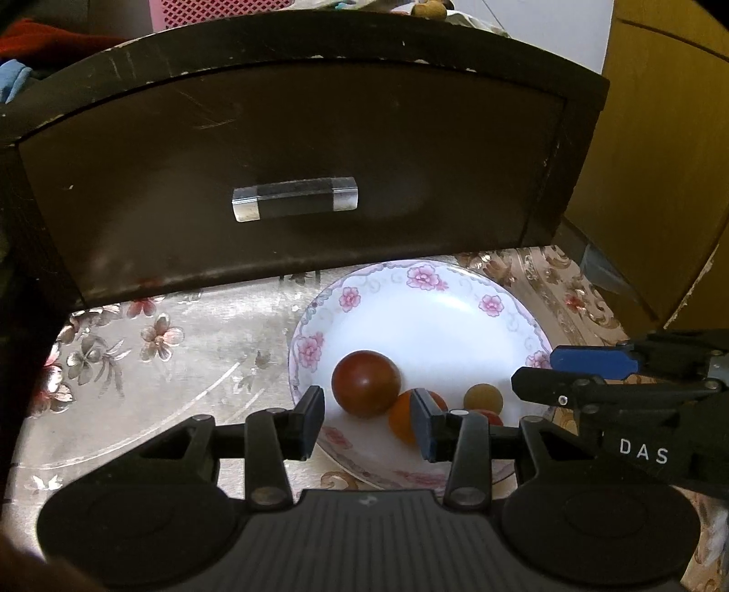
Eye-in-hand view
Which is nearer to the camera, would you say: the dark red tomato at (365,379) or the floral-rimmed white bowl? the dark red tomato
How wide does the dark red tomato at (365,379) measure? approximately 4.0 cm
